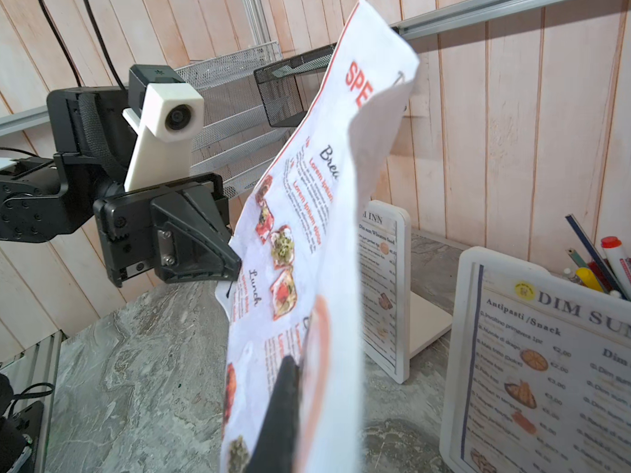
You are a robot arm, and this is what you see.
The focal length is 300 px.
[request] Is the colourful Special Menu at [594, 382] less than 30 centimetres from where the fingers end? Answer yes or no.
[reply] yes
